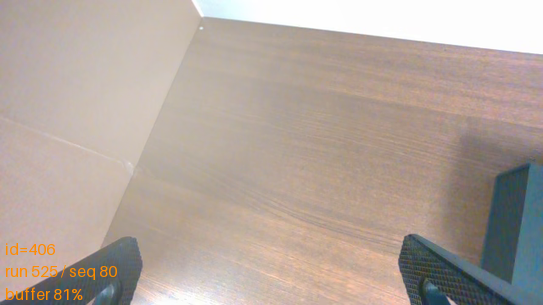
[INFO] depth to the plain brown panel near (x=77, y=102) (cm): 44.6
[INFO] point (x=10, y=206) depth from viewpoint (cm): 38.9
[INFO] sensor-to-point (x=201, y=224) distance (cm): 53.3
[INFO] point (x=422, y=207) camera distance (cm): 46.4
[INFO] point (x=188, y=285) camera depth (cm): 50.2
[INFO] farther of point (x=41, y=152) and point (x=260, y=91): point (x=260, y=91)
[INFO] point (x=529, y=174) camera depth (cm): 37.6
